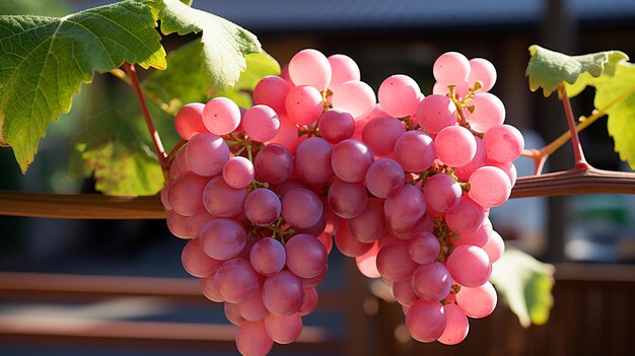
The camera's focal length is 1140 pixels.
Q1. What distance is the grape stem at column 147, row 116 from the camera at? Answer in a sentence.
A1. The camera is 0.547 m from the grape stem at column 147, row 116.

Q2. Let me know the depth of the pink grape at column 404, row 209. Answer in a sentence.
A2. It's roughly 0.475 m from the lens.

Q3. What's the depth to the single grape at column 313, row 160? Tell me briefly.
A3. Approximately 0.484 m.

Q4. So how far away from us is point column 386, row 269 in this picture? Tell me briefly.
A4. About 0.493 m.

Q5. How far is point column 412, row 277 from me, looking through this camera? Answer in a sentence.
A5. It's about 0.489 m away.

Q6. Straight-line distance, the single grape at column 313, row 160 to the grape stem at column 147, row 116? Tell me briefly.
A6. About 0.103 m.

